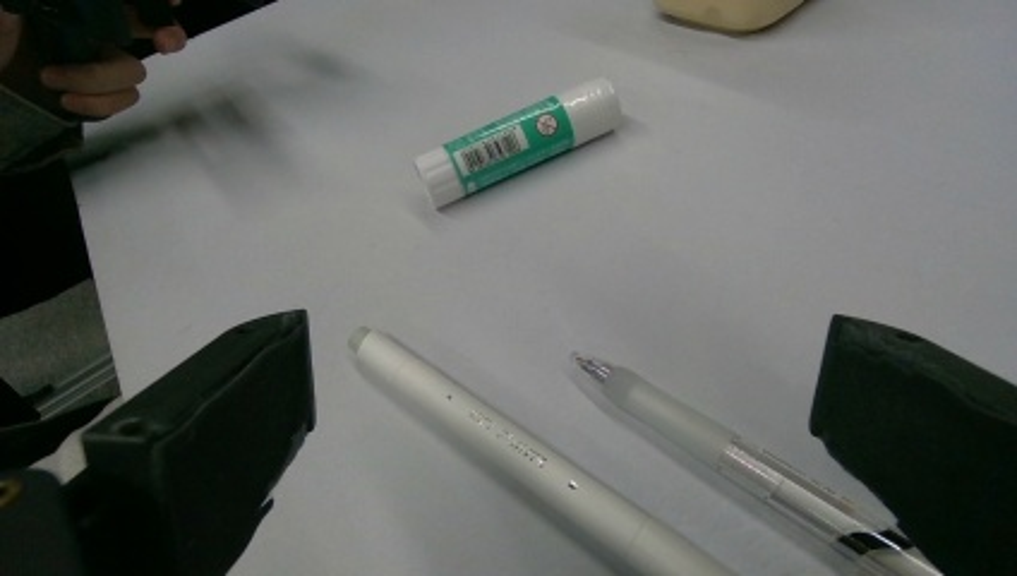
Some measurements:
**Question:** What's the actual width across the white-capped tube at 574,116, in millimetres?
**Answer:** 23 mm

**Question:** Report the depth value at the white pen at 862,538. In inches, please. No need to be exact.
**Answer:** 5 in

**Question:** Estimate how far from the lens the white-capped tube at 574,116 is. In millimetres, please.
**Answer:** 237 mm

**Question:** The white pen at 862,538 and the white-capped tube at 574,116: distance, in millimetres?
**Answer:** 187 mm

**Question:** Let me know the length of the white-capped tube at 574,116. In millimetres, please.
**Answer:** 97 mm

